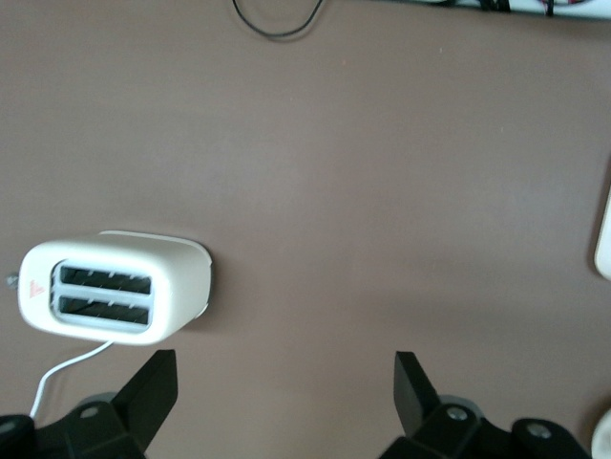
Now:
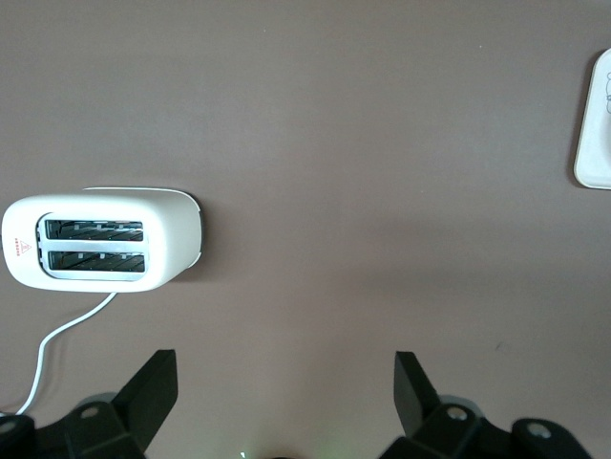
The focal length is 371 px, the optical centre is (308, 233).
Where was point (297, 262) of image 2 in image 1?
[302, 323]
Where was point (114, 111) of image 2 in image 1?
[142, 161]
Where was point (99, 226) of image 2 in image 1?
[112, 274]
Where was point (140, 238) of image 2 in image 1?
[148, 290]
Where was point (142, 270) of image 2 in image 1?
[146, 321]
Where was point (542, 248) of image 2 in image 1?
[558, 335]
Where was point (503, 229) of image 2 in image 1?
[516, 311]
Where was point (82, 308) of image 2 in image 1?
[85, 348]
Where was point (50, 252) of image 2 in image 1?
[61, 297]
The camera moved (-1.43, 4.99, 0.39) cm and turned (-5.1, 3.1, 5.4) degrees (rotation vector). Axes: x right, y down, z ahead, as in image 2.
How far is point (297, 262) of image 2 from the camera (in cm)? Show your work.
Match in image 1: (302, 323)
Lens distortion: small
With the camera's turn undone = (302, 323) rotated by (5.1, -3.1, -5.4) degrees = (289, 290)
Parallax in y = 290 - 262 = 28 px
Pixels from centre = 290 - 233 = 57 px
Depth = (focal length * move down - pixels from centre * move ahead) / parallax = (371 * 4.99 - 57 * 0.39) / 28 = (1851.29 - 22.23) / 28 = 1829.06 / 28 = 65.3 cm
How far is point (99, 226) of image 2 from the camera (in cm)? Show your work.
Match in image 1: (112, 274)
Lens distortion: small
With the camera's turn undone = (112, 274) rotated by (5.1, -3.1, -5.4) degrees = (91, 261)
Parallax in y = 261 - 226 = 35 px
Pixels from centre = 261 - 233 = 28 px
Depth = (focal length * move down - pixels from centre * move ahead) / parallax = (371 * 4.99 - 28 * 0.39) / 35 = (1851.29 - 10.92) / 35 = 1840.37 / 35 = 52.6 cm
